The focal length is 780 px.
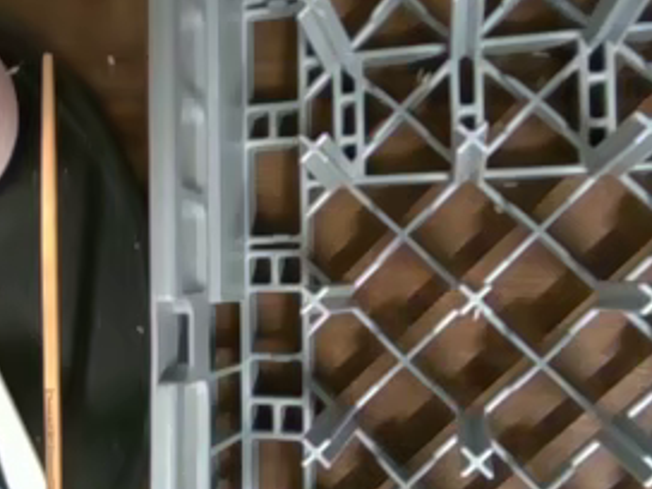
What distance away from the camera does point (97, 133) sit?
380mm

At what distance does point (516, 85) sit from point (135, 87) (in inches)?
7.09

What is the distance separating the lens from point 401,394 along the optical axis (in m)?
0.36

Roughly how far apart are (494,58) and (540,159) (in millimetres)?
47

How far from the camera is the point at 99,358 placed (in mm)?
381

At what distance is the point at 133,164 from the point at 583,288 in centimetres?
21.4

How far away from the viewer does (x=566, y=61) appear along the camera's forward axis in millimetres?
349

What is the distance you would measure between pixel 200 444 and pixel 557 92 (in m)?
0.21

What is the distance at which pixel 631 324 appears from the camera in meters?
0.34

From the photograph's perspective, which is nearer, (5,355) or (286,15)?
(286,15)

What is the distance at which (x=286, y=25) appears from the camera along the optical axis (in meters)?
0.37

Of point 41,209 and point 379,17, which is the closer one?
point 379,17

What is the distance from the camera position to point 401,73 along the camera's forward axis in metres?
0.36

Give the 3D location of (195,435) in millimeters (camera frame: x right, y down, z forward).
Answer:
(-51, 74, 296)

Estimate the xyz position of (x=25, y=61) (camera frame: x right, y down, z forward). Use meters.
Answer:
(-0.160, -0.099, 0.396)

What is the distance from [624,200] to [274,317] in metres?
0.15

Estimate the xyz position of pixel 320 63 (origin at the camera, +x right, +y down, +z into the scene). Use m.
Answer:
(-0.004, -0.081, 0.358)

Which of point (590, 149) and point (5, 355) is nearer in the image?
point (590, 149)

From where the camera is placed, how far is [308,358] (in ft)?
1.16

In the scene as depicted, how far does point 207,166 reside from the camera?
31.9 cm

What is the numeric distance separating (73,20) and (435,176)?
0.20 meters
